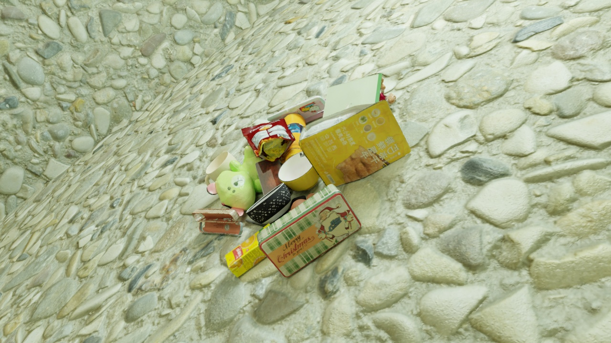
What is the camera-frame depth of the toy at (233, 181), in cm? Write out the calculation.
Edge pixels: (246, 146), (246, 210)
True span across the line of sight ≈ 18.7 cm
Apparent span = 210 - 146 = 64 px
Focal length ≈ 440 px
Depth = focal length × true span / apparent span = 440 × 18.7 / 64 = 128.6 cm
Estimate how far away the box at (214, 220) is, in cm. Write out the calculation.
Edge pixels: (193, 217), (240, 217)
True span across the line of sight ≈ 12.8 cm
Apparent span = 240 - 193 = 47 px
Depth = focal length × true span / apparent span = 440 × 12.8 / 47 = 119.8 cm
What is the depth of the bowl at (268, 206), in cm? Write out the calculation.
Edge pixels: (246, 221), (289, 189)
True span across the line of sight ≈ 13.5 cm
Apparent span = √((289 - 246)² + (221 - 189)²) = 54 px
Depth = focal length × true span / apparent span = 440 × 13.5 / 54 = 110.0 cm
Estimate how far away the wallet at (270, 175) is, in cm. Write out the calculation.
Edge pixels: (261, 161), (269, 192)
True span across the line of sight ≈ 8.9 cm
Apparent span = √((269 - 261)² + (192 - 161)²) = 32 px
Depth = focal length × true span / apparent span = 440 × 8.9 / 32 = 122.4 cm
